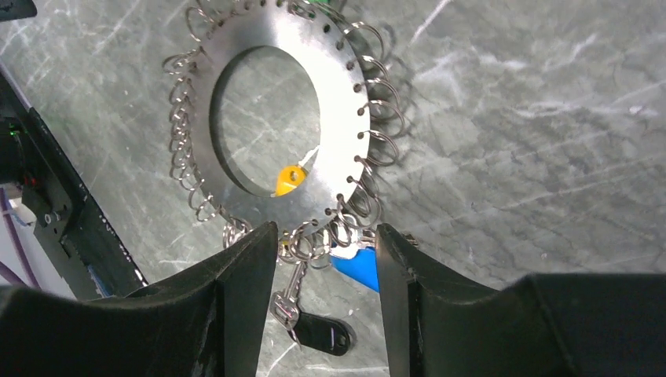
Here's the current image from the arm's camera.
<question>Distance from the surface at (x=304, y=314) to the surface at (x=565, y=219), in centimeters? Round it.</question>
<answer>Approximately 16 cm.</answer>
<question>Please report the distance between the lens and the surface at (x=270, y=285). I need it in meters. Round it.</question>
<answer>0.13 m.</answer>
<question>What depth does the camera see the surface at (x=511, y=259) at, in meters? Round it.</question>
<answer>Approximately 0.16 m.</answer>
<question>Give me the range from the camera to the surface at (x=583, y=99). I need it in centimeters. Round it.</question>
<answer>Roughly 13 cm.</answer>
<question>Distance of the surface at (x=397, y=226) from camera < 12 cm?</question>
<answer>no</answer>
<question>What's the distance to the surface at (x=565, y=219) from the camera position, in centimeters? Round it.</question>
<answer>Looks like 14 cm.</answer>
